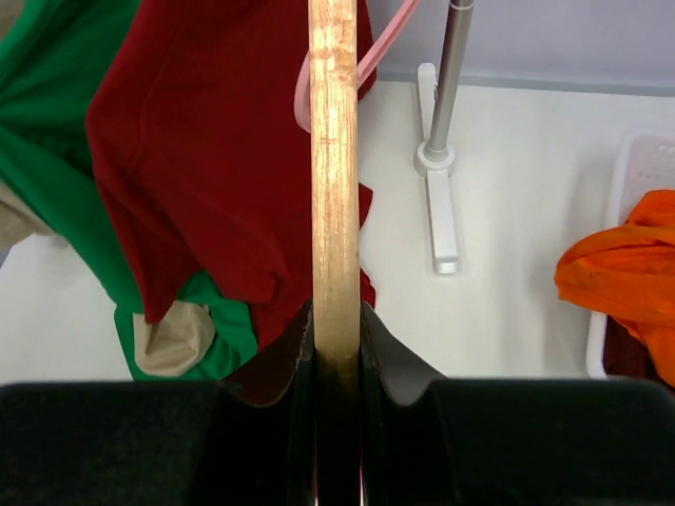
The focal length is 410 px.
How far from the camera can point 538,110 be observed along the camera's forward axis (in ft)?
2.16

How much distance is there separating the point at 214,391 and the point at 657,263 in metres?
0.44

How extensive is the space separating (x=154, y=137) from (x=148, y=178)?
0.03 metres

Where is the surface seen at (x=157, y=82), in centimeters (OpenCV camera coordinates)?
(-12.7, -12.0, 28.2)

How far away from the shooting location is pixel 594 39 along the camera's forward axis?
630 mm

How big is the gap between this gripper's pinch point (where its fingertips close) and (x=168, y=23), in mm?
245

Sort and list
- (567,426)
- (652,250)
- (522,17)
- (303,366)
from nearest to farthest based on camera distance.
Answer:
(567,426), (303,366), (652,250), (522,17)

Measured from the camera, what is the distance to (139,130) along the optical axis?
27.8 centimetres

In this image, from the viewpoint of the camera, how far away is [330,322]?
10.5cm

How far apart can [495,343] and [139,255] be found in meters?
0.41

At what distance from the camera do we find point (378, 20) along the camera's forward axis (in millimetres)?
641

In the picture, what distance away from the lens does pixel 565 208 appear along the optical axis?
58.1cm

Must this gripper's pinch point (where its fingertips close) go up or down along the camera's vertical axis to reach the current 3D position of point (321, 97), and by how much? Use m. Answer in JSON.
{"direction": "up", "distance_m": 0.058}

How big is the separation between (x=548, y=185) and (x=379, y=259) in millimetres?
276

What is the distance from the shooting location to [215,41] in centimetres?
32.3

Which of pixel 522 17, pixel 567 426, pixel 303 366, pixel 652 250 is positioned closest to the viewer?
pixel 567 426

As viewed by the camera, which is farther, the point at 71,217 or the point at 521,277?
the point at 521,277

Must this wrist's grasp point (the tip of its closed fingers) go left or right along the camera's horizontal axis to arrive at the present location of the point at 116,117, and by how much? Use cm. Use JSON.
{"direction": "left", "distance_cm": 14.3}

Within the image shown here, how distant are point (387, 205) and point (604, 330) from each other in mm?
310

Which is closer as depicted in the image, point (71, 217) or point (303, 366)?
point (303, 366)

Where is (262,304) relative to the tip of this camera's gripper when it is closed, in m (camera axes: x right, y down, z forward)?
(-0.087, 0.033, 0.312)

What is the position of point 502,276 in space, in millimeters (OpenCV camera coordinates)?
(211, 25, 542)

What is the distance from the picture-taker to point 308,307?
0.14 m

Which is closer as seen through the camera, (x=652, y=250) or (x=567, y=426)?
(x=567, y=426)

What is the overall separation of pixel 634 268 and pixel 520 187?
0.812 ft

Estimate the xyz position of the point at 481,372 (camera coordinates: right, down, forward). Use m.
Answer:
(0.167, 0.138, 0.492)

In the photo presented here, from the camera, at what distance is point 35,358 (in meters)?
0.53
